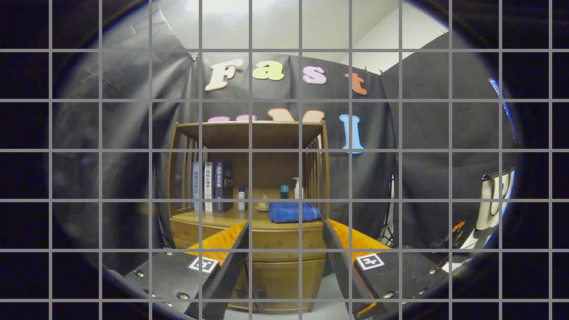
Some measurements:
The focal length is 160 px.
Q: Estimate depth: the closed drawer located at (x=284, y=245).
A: 408 millimeters
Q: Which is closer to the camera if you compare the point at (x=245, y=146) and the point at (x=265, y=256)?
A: the point at (x=265, y=256)
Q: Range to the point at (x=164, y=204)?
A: 691 millimeters
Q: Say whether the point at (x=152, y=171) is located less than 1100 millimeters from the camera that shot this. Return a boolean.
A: true
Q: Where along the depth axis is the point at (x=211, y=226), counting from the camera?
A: 418 millimeters
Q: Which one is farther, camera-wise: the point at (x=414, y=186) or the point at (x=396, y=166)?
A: the point at (x=396, y=166)
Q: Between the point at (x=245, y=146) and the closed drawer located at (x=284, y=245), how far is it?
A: 604 millimeters
